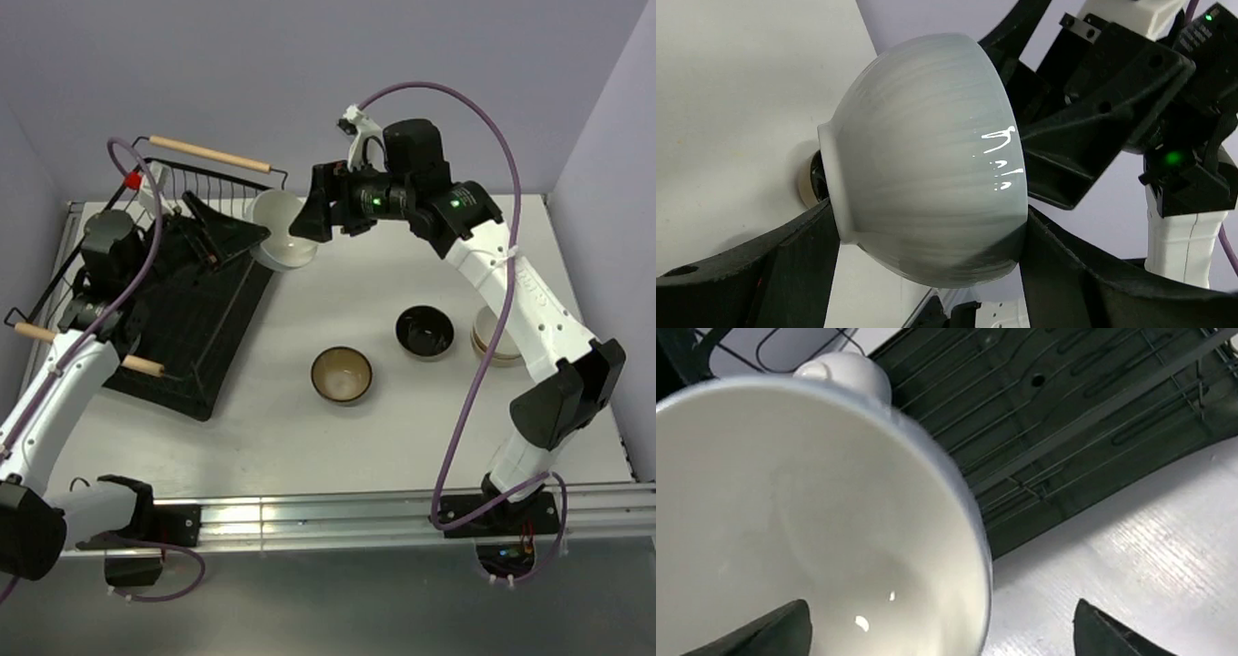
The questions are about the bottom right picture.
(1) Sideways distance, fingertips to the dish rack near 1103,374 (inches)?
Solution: That's 5.4 inches to the right.
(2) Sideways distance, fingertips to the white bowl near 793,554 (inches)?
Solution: That's 1.9 inches to the left.
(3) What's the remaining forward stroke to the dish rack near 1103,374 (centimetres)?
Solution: I'd say 34.9 centimetres.
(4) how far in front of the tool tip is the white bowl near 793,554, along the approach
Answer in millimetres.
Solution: Approximately 24 millimetres.
